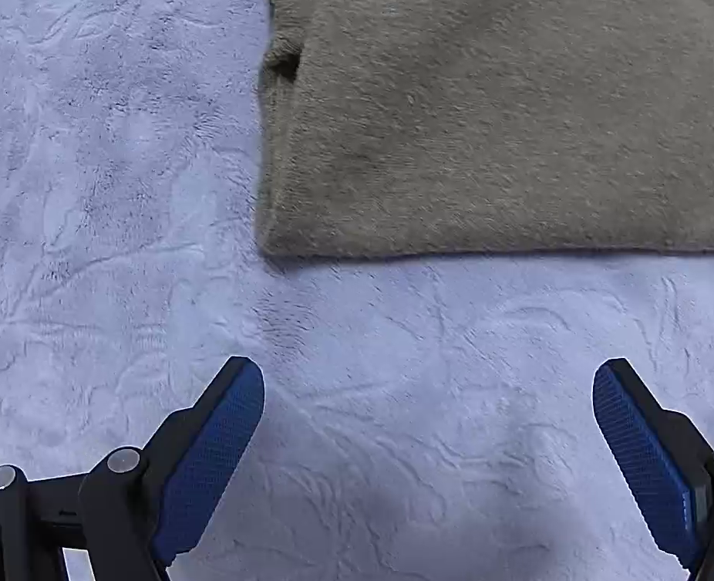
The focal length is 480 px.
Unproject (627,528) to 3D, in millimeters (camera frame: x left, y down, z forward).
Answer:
(-117, 114, 173)

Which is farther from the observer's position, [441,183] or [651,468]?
[441,183]

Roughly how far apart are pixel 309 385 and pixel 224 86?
0.12 m

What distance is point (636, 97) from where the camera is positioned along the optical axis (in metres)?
0.17

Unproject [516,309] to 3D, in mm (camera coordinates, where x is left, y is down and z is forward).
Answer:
(-61, 8, 175)

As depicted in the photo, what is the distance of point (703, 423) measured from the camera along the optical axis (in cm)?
17.7

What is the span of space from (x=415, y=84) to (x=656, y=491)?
15.2cm

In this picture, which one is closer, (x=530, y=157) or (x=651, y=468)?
(x=651, y=468)

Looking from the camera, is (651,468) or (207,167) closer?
(651,468)

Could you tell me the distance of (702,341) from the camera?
7.08 inches

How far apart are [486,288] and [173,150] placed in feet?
0.44

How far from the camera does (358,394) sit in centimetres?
17.3

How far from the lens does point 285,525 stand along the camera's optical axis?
0.17 metres

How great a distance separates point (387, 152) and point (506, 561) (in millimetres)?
173

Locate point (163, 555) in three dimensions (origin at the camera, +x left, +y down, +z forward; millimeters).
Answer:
(34, 45, 67)

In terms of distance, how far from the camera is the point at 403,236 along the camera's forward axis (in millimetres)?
171

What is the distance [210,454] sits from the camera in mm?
93

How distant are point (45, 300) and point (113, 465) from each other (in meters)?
0.13

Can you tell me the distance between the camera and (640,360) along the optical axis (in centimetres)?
17.8

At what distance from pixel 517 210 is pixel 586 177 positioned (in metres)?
0.03

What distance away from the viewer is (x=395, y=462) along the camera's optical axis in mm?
171
